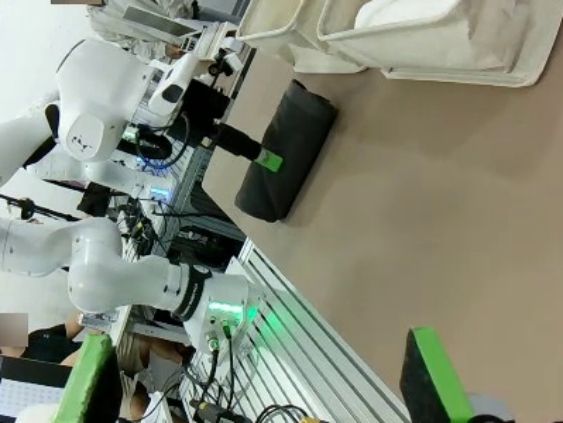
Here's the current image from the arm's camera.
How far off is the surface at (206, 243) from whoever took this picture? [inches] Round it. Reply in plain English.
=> From the viewpoint of this photo, the surface at (206, 243) is 96 in away.
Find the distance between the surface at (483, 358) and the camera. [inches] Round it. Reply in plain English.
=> The surface at (483, 358) is at a depth of 16 in.
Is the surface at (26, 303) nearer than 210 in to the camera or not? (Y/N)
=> Y
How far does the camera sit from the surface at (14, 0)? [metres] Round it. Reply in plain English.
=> In this image, the depth of the surface at (14, 0) is roughly 3.58 m.
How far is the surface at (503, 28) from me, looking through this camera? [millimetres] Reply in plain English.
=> Relative to the camera, the surface at (503, 28) sits at a depth of 404 mm.
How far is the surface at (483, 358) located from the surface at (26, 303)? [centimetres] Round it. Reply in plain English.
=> The distance separating the surface at (483, 358) and the surface at (26, 303) is roughly 427 cm.
